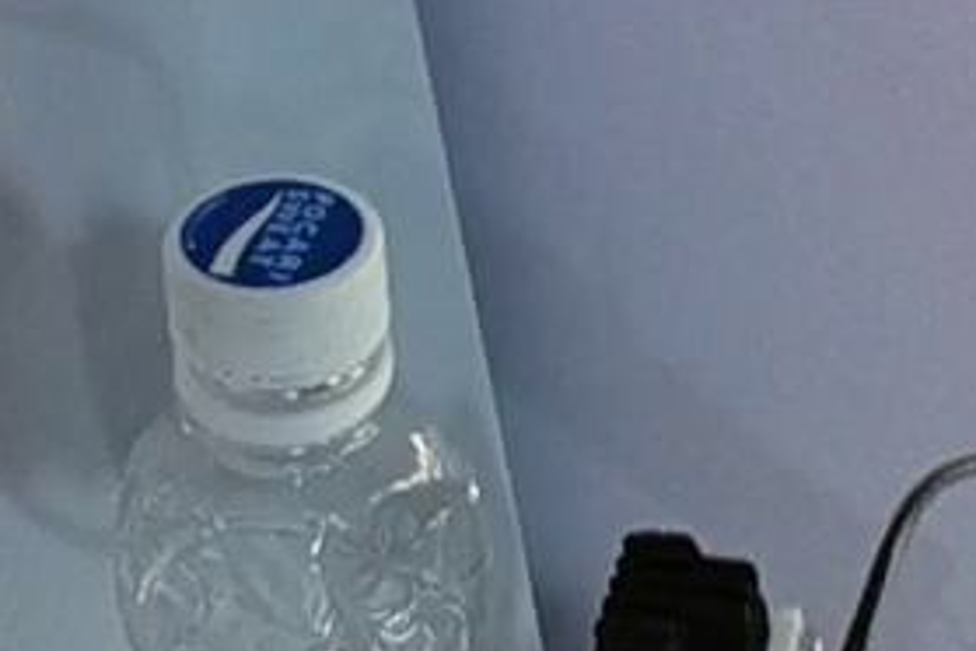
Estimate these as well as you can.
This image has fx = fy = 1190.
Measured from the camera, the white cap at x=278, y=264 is 0.152 m away.
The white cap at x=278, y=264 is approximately 0.029 m in width.
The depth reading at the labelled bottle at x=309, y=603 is 0.177 m.
